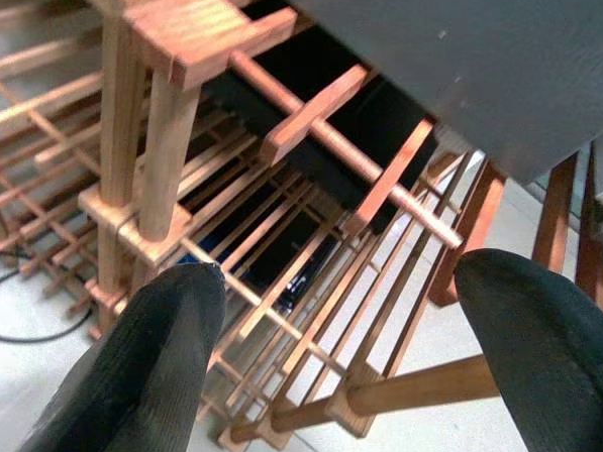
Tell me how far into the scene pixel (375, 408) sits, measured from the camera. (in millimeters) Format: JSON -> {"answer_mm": 316}
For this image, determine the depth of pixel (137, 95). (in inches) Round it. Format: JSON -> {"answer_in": 10}
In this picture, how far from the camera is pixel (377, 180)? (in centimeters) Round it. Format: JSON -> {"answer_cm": 21}
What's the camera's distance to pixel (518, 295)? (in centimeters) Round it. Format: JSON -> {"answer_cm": 8}
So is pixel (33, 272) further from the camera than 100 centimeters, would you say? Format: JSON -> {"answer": false}
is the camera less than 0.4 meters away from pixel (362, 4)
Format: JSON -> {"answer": true}
